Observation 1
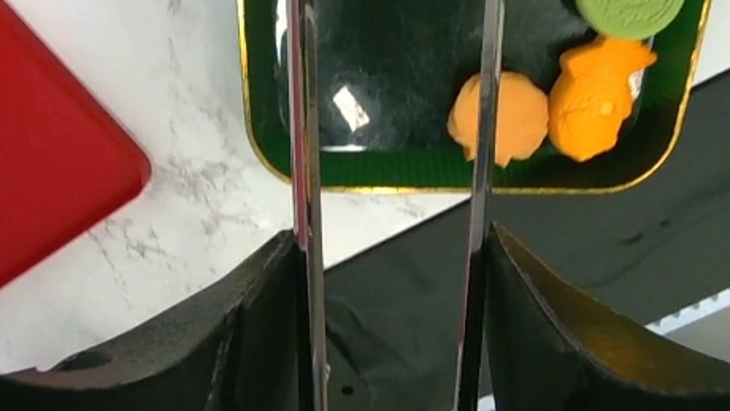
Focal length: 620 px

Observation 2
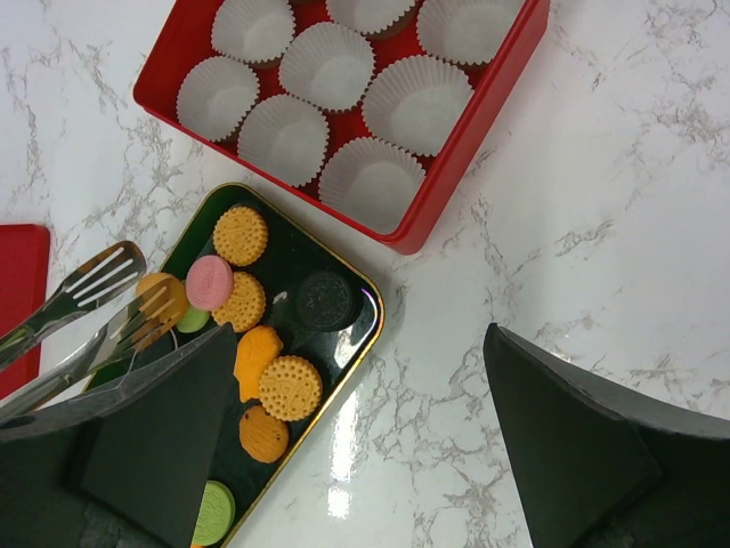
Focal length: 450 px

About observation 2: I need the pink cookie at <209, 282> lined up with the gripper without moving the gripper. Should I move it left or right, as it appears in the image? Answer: Right
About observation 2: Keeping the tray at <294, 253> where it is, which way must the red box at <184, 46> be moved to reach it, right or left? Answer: Right
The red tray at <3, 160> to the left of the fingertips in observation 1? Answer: Yes
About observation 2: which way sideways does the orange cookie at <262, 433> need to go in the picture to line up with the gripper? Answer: Right
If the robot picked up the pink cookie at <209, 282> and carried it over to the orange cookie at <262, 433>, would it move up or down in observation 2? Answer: Down
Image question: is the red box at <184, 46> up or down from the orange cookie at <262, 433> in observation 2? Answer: Up
